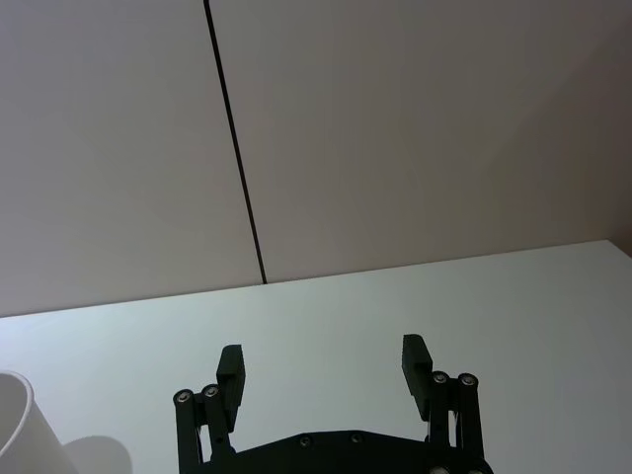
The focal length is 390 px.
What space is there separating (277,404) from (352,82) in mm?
297

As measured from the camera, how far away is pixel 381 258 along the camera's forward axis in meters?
0.470

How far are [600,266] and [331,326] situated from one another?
325mm

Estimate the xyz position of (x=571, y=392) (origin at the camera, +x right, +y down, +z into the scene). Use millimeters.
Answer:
(223, 135, 335)

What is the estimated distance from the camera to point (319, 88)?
0.351 meters

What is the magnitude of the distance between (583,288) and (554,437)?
0.190m

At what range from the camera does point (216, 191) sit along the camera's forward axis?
1.314ft

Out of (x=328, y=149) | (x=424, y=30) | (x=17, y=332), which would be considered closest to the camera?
(x=424, y=30)

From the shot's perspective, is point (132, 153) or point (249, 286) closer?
point (132, 153)

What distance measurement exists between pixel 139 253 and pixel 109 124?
0.480 feet

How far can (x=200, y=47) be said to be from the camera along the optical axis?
1.065ft

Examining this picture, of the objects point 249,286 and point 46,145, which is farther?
point 249,286

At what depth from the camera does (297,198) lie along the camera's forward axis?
414 millimetres

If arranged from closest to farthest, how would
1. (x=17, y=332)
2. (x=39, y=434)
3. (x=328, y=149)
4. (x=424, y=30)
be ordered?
(x=39, y=434)
(x=424, y=30)
(x=328, y=149)
(x=17, y=332)

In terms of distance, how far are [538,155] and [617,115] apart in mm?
81

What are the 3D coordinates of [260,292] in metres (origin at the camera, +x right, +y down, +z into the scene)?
(-0.065, 0.066, 0.461)

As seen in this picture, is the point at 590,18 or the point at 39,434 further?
the point at 590,18

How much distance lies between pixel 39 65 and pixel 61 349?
0.285 meters

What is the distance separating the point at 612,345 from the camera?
368 mm

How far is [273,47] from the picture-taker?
32.9 centimetres

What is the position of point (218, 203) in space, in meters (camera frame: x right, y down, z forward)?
(-0.101, -0.035, 0.409)

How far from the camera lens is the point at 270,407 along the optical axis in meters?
0.343

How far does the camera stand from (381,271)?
0.473m
